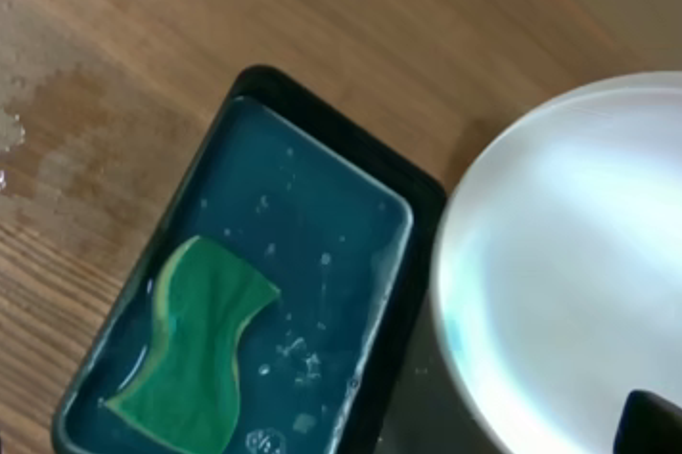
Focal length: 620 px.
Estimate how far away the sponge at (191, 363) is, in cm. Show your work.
True span ≈ 11.7 cm
Edges: (160, 440), (235, 258)
Apparent span = √((235 - 160)² + (440 - 258)²) = 197 px
Distance from the camera = focal length × true span / apparent span = 620 × 11.7 / 197 = 36.8 cm
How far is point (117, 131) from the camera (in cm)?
39.6
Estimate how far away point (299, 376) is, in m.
0.410
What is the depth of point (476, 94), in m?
0.554
